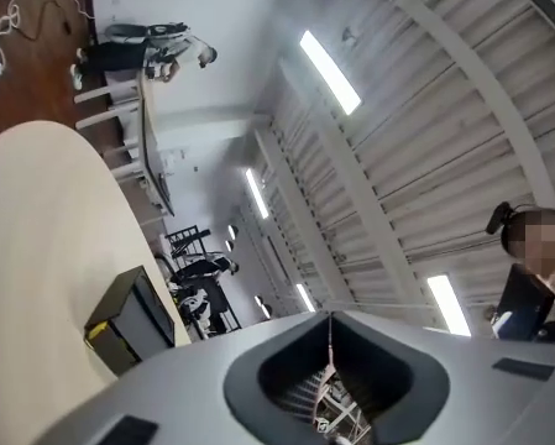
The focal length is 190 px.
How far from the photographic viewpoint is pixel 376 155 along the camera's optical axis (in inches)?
72.92

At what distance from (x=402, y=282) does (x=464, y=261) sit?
815 mm

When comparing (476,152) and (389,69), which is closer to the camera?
(476,152)

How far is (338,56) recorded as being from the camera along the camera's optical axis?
1.799 meters

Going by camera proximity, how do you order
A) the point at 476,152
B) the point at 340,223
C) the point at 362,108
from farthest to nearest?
the point at 340,223 → the point at 362,108 → the point at 476,152

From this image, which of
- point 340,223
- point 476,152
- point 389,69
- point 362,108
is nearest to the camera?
point 476,152

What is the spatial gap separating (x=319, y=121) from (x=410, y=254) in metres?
2.032

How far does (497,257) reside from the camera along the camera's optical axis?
36.73 inches

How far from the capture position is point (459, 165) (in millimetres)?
1093

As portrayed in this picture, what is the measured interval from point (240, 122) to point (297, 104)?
4.123ft

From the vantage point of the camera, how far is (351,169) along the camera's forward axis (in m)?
2.126

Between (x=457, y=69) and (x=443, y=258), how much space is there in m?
1.890

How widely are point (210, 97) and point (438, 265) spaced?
4336 mm

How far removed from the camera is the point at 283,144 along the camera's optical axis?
3450mm

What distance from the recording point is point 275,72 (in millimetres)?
2779

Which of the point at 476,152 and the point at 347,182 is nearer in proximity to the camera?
the point at 476,152

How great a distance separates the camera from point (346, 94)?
1328mm

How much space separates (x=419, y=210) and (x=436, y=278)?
2.582ft

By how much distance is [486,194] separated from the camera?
0.939m

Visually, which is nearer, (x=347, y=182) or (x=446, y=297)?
(x=446, y=297)

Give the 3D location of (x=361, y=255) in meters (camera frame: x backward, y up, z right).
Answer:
(-2.548, -0.503, 1.231)

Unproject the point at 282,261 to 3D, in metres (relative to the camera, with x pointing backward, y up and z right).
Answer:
(-3.965, -0.830, 0.091)

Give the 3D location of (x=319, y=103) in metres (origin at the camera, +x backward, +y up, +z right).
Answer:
(-2.255, 1.655, 0.506)
